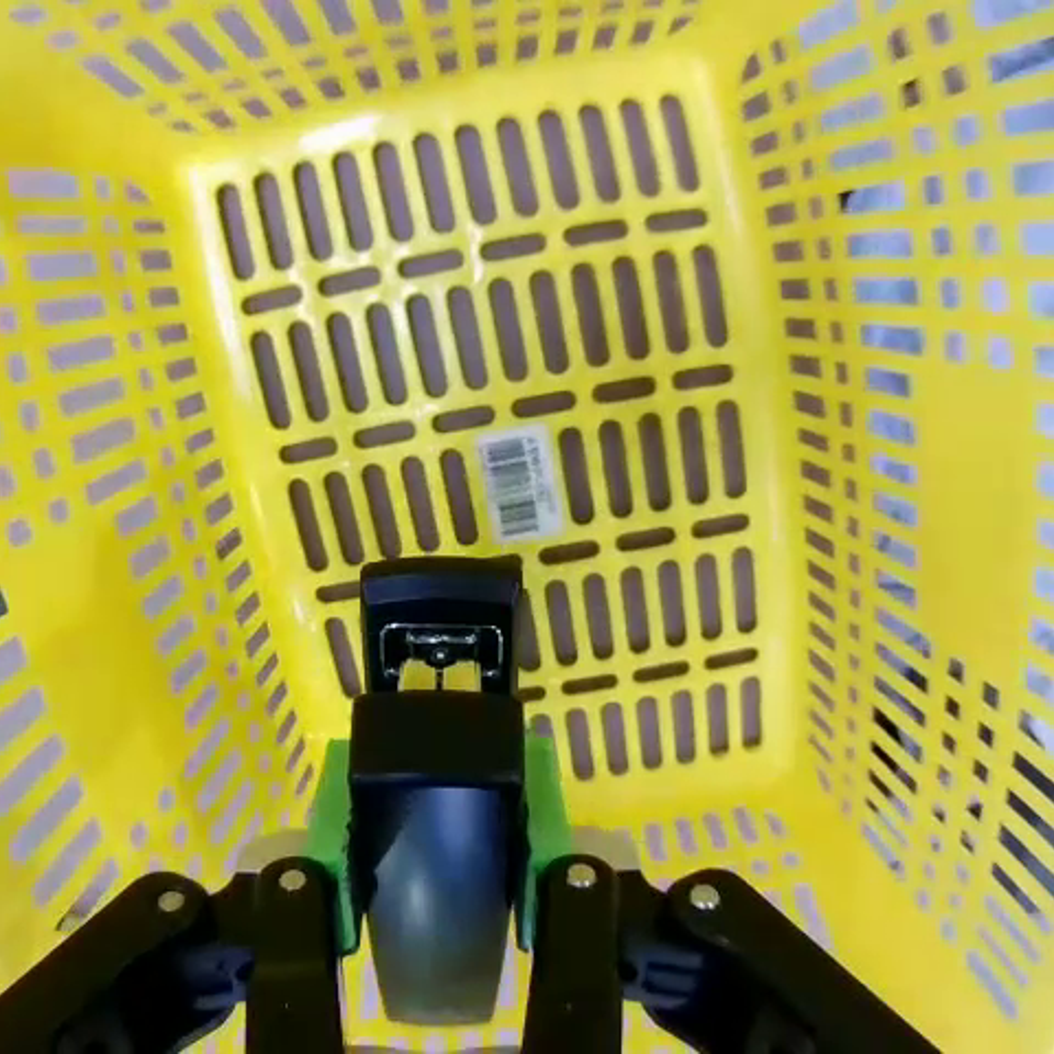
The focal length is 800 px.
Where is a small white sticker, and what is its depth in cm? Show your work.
Position in the image: (514, 460)
Endpoints: (511, 432), (529, 538)
Apparent size = √((529 - 511)² + (538 - 432)²) = 108 px
Actual size ≈ 3.8 cm
Depth = focal length × actual size / apparent size = 800 × 3.8 / 108 = 28.1 cm
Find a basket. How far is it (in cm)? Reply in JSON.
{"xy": [154, 312], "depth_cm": 23.1}
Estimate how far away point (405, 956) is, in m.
0.126
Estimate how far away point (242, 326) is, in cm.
26.2
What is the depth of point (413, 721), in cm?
11.7
